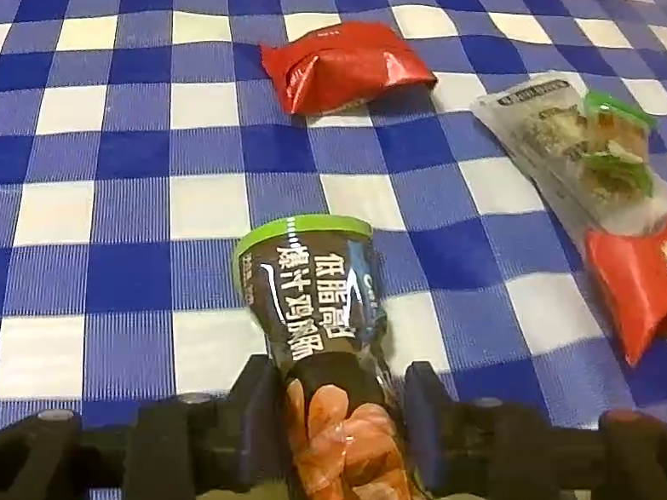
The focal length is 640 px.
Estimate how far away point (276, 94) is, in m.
0.262
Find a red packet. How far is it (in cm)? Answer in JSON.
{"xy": [658, 290], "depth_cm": 18.3}
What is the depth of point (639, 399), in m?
0.183
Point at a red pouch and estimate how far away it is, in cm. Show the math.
Location: (346, 77)
Edges: (272, 84), (412, 48)
Apparent size = √((412 − 272)² + (84 − 48)²) = 145 px
Real size ≈ 6.0 cm
Depth = focal length × real size / apparent size = 640 × 6.0 / 145 = 26.5 cm
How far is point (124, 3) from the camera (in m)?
0.293
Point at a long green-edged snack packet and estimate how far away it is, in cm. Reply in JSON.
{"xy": [312, 294], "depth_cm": 17.0}
